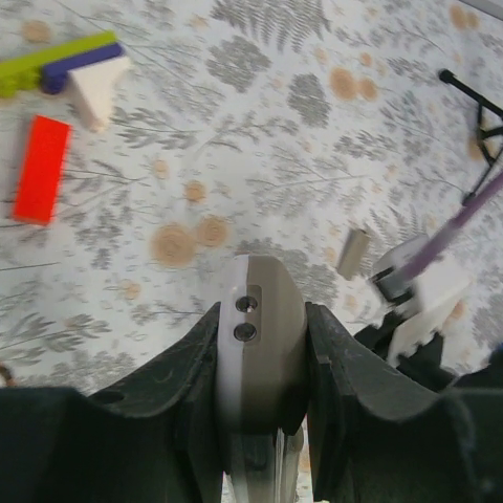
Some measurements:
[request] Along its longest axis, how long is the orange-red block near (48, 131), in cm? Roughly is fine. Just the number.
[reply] 8
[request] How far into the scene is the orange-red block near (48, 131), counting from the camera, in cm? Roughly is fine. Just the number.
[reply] 32
